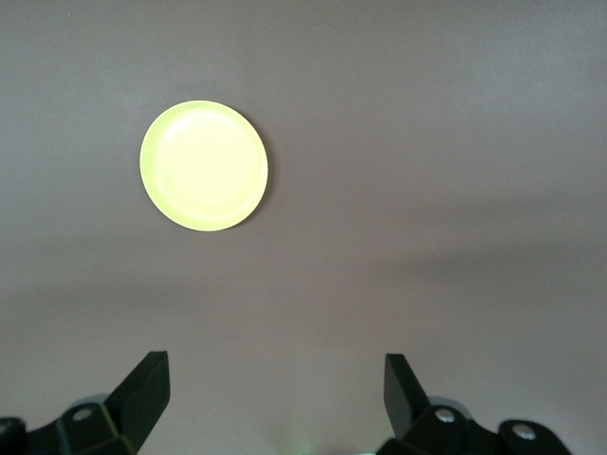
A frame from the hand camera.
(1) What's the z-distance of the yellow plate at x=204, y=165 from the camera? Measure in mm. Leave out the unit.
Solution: 542
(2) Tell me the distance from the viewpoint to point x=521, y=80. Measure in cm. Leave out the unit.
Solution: 49.8
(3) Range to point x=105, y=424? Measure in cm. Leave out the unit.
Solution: 10.3
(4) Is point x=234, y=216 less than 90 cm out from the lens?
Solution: yes
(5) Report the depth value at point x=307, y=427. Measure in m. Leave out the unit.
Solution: 0.643
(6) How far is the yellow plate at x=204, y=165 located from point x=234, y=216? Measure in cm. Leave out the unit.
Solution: 8.8
